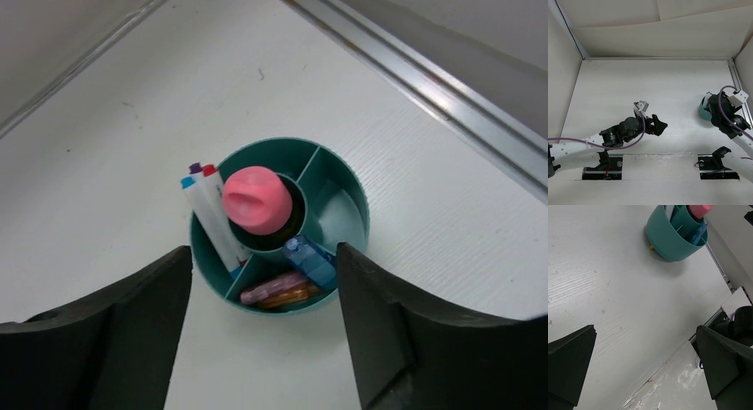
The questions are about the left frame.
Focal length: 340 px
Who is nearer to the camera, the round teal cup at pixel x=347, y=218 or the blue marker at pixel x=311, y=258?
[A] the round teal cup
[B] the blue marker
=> [B] the blue marker
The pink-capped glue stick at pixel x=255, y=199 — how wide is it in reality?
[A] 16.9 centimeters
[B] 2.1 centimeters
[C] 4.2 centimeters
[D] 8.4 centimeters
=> [C] 4.2 centimeters
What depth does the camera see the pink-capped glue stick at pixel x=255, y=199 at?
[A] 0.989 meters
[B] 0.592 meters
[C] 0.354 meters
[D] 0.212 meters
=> [D] 0.212 meters
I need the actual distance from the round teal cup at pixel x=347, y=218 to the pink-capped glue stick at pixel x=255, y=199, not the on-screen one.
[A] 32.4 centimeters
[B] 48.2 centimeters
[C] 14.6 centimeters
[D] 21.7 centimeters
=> [C] 14.6 centimeters
